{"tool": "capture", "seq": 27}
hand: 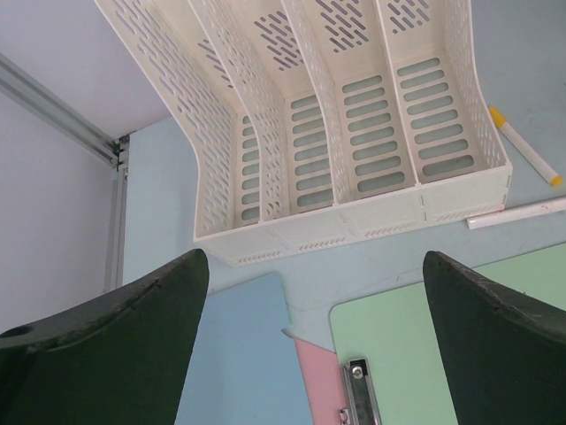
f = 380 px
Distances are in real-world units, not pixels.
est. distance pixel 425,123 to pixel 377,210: 166 mm
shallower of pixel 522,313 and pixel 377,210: Pixel 522,313
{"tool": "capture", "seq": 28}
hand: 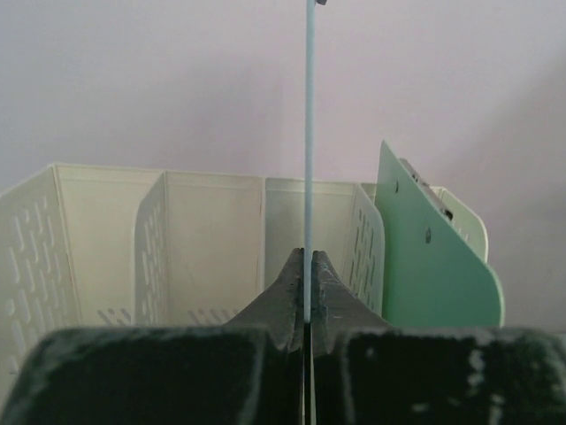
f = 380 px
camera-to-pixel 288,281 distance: 108 mm
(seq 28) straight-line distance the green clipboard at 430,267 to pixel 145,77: 306 mm
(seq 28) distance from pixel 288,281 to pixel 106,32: 329 mm
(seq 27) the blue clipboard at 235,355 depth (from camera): 437 mm
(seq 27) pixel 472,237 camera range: 387 mm
